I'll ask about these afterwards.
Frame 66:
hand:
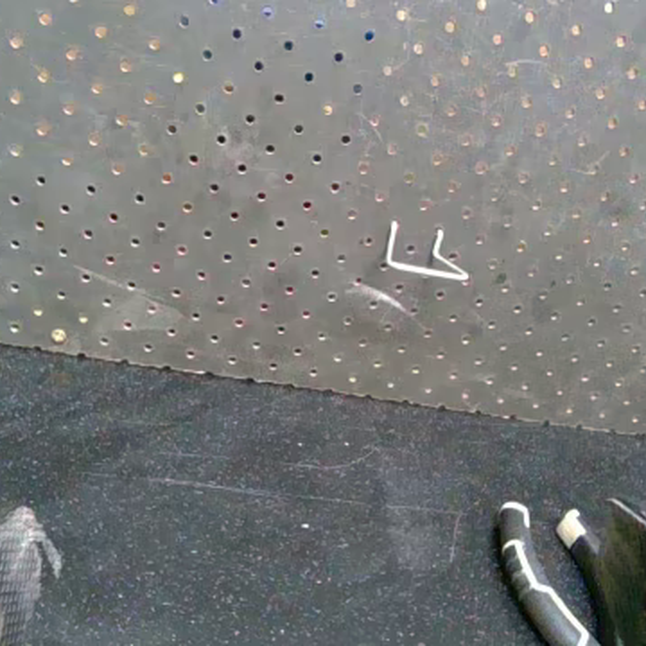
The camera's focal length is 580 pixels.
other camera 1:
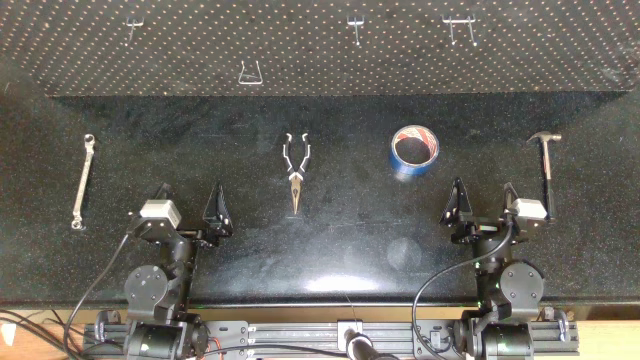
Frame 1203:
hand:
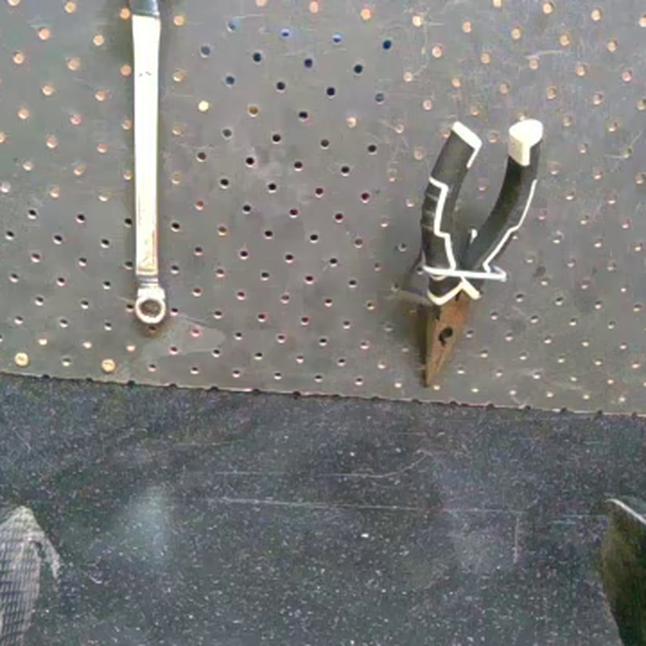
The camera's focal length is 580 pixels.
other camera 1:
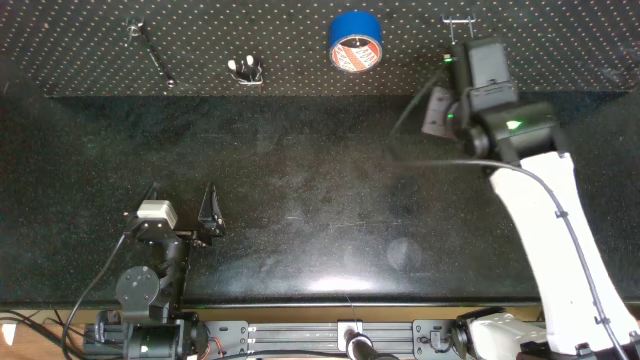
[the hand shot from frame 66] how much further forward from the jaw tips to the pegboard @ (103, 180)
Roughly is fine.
236 mm
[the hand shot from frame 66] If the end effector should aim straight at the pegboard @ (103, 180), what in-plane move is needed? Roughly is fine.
124 mm to the left and 4 mm up
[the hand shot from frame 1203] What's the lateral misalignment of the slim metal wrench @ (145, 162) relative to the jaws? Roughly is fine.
99 mm to the left
